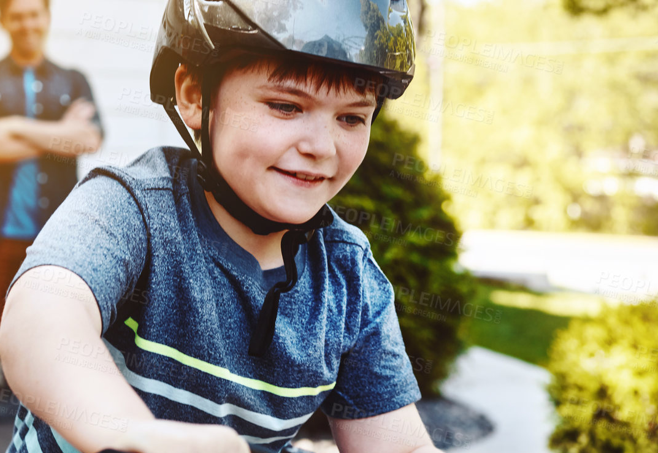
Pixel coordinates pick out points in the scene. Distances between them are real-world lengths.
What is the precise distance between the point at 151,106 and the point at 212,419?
5449 millimetres

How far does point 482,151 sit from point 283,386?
35395mm

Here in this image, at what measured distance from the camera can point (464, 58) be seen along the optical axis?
1024cm

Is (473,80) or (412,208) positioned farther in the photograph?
(473,80)

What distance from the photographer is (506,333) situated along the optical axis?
12198 mm

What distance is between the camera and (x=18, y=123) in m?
5.04

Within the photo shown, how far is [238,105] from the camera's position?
159cm

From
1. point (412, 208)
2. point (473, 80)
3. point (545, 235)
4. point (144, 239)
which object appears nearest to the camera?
point (144, 239)

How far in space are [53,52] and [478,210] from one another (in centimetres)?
2863

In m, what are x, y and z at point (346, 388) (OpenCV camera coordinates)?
(0.04, 0.34, 1.80)

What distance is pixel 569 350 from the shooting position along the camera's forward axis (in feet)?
15.8

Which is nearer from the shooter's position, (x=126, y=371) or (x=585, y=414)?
(x=126, y=371)

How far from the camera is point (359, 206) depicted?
5.79 m

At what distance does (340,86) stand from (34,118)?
160 inches

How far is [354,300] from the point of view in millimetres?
1798

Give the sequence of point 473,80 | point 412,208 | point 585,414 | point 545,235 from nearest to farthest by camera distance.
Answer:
point 585,414 → point 412,208 → point 545,235 → point 473,80

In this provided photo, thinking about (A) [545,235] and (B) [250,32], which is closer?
(B) [250,32]

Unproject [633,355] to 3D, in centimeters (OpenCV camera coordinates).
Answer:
(161, 68, 443)

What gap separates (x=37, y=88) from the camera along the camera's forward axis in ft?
17.1

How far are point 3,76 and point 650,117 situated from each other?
1684 inches

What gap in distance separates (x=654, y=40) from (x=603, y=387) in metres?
37.3

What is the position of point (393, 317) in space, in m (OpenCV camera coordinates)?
(0.14, 0.20, 1.88)

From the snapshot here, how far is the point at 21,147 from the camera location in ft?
16.6
